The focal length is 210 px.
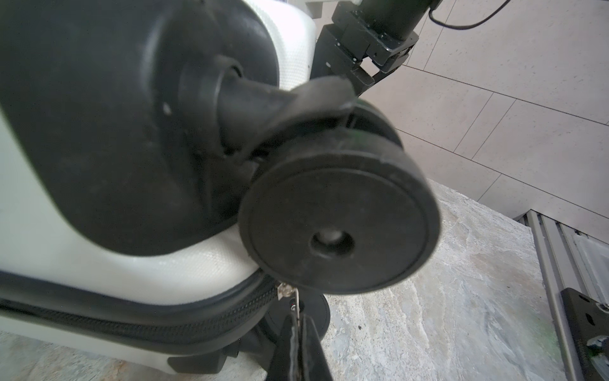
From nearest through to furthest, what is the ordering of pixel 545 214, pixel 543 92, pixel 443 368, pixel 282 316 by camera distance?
pixel 282 316 → pixel 443 368 → pixel 543 92 → pixel 545 214

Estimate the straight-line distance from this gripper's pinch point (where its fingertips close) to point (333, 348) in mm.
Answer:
132

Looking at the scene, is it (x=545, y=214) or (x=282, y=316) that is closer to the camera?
(x=282, y=316)

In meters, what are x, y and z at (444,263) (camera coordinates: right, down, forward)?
(0.207, 0.081, 0.296)

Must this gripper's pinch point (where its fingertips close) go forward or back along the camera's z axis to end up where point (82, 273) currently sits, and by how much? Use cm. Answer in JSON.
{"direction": "back", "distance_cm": 2.6}

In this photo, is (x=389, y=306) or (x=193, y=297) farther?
(x=389, y=306)

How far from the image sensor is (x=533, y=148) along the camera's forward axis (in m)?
0.423

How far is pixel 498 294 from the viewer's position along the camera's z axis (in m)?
0.274

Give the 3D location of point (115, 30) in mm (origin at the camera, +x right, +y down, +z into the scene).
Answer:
(-36, -32, 43)

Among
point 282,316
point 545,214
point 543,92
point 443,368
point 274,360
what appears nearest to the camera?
point 274,360

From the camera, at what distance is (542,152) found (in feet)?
1.371

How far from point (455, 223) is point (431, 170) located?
23.2 cm

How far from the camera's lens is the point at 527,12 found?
1.214 ft

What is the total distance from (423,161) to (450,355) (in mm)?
468

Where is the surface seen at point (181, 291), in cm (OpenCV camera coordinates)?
(-3.9, 2.9, 7.3)

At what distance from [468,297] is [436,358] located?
10.0 cm

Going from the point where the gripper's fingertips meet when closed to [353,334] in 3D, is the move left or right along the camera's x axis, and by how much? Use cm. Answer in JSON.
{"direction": "right", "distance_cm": 5.7}

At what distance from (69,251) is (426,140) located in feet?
2.115

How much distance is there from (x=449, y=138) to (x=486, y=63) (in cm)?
14.4

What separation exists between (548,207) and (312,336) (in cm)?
63.2

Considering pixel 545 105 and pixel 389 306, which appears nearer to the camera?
pixel 389 306

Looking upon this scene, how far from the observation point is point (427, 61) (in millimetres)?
482

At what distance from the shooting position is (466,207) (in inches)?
16.15

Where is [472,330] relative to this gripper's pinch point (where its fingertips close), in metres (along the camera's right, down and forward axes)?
(0.195, 0.081, 0.138)

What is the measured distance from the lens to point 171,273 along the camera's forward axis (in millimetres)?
70

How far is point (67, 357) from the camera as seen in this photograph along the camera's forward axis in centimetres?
15.8

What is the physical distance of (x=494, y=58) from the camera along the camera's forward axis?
41.5 cm
